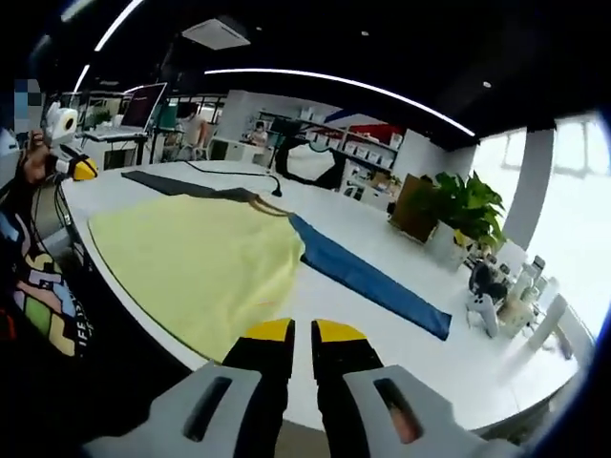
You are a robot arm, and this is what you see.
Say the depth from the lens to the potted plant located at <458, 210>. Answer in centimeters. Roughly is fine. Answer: Around 55 cm.
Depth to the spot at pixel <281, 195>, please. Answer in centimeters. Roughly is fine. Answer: Around 70 cm.
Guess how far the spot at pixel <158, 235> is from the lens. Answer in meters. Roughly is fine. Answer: Around 0.26 m.
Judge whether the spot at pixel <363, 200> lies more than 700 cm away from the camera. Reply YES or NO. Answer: NO.
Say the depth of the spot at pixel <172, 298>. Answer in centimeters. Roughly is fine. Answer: Around 18 cm.
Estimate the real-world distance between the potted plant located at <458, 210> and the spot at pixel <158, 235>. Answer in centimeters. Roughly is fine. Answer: Around 83 cm.
